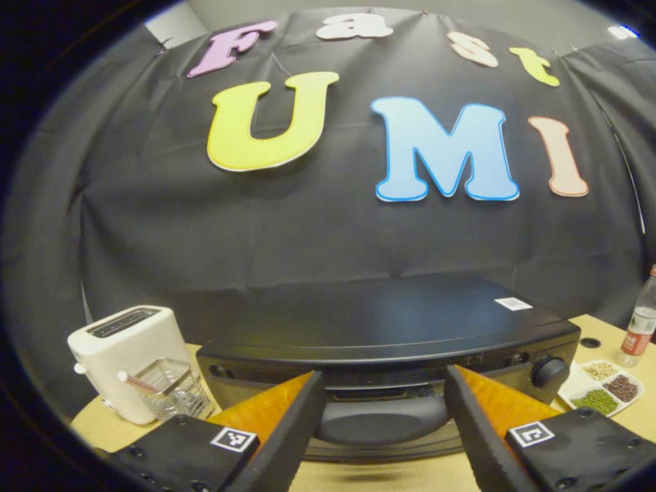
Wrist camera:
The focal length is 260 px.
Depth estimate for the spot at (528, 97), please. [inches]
19.5 inches
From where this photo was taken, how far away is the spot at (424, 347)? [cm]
17.3 centimetres
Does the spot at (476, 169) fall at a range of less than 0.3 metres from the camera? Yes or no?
No
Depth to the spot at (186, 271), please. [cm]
56.3 centimetres
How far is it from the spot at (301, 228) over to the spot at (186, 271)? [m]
0.317 metres
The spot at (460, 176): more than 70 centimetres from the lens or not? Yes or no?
No
